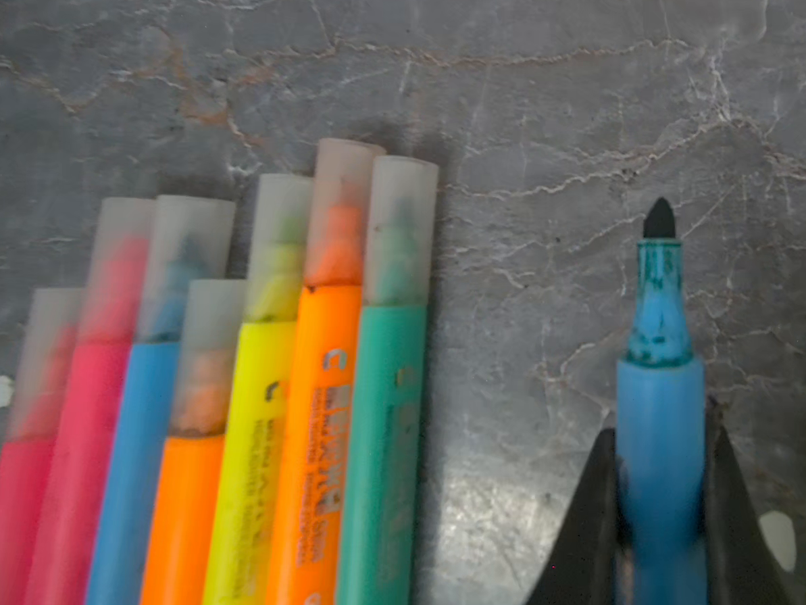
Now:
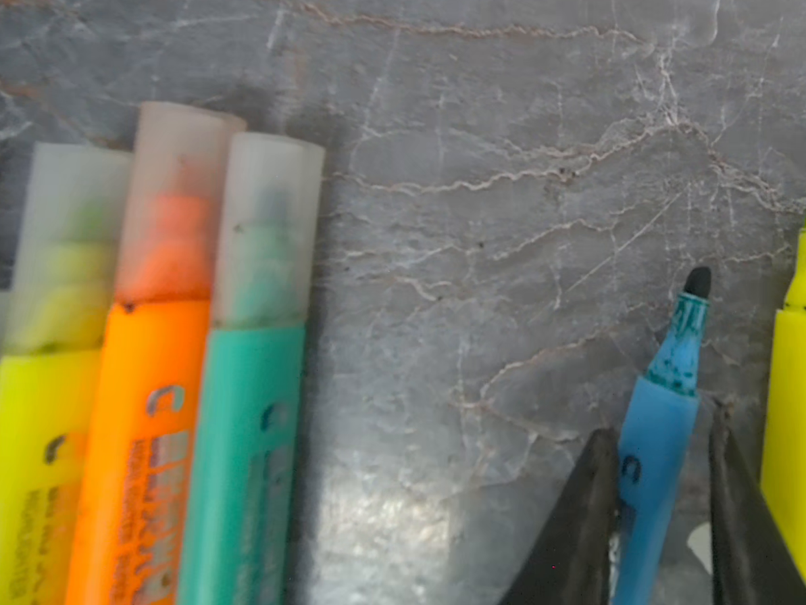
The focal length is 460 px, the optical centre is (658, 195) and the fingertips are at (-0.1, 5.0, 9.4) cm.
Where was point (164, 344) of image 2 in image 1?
[333, 317]
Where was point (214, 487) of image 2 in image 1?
[364, 429]
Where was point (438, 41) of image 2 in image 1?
[520, 70]
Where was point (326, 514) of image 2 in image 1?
[444, 464]
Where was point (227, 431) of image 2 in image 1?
[372, 386]
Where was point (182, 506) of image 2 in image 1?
[346, 442]
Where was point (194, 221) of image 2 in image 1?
[352, 226]
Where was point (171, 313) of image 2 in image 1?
[337, 294]
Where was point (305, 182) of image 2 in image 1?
[424, 192]
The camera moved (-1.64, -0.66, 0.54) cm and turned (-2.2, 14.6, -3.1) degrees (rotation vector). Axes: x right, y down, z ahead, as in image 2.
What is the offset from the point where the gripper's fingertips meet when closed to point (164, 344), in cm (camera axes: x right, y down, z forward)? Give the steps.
In image 1: (333, 317)
Lens distortion: small
Without the rotation = (333, 317) rotated by (2.2, -14.6, 3.1) degrees = (110, 302)
Parallax in x = 110 − 164 = -54 px
Pixels from centre = 110 − 658 = -548 px
Depth = (focal length × move right − pixels from centre × move ahead) / parallax = (460 × (-1.64) − (-548) × 0.54) / (-54) = (-754.4 − (-295.92)) / (-54) = -458.48 / (-54) = 8.5 cm
Right of the camera ≈ -9.2 cm
Down from the camera ≈ 2.6 cm
From the fingertips = (right, down, depth) − fingertips = (-9.2, 2.6, 8.5) − (-0.1, 5.0, 9.4) = (-9.1, -2.4, -0.9) cm
Would closing now pinch that exact spot? no
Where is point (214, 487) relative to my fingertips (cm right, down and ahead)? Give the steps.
In image 1: (364, 429)
Lens distortion: small
Without the rotation = (364, 429) rotated by (2.2, -14.6, 3.1) degrees = (155, 437)
Parallax in x = 155 − 214 = -59 px
Pixels from centre = 155 − 658 = -503 px
Depth = (focal length × move right − pixels from centre × move ahead) / parallax = (460 × (-1.64) − (-503) × 0.54) / (-59) = (-754.4 − (-271.62)) / (-59) = -482.78 / (-59) = 8.2 cm
Right of the camera ≈ -7.9 cm
Down from the camera ≈ 4.9 cm
From the fingertips = (right, down, depth) − fingertips = (-7.9, 4.9, 8.2) − (-0.1, 5.0, 9.4) = (-7.8, -0.1, -1.2) cm
Would closing now pinch that exact spot? no
